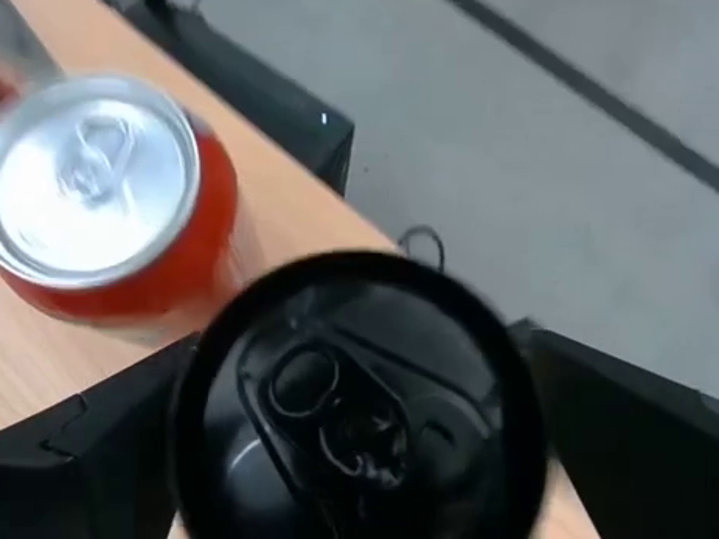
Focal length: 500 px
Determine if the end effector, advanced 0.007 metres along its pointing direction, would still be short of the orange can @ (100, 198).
yes
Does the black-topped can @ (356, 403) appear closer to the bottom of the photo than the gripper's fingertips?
Yes.
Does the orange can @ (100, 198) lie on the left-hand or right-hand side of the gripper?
Should be left.
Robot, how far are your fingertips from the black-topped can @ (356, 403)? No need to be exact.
That's about 0.04 metres.
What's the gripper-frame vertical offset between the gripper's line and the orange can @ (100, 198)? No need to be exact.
0.03 metres up in the wrist view.
